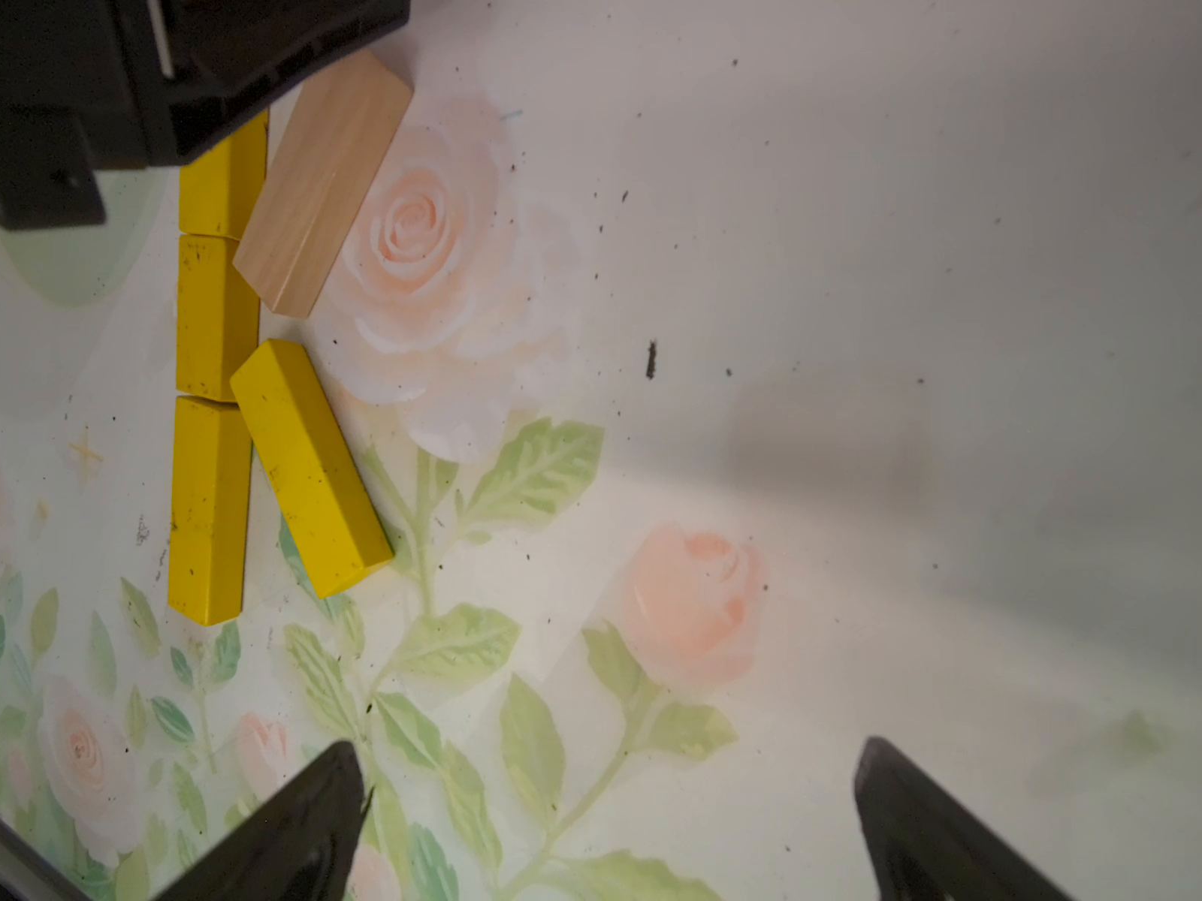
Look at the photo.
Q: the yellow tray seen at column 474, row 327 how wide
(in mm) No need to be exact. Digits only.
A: not found
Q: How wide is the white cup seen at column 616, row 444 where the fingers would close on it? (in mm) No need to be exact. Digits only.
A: not found
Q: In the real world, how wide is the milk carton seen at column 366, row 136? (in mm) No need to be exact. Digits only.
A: milk carton not visible
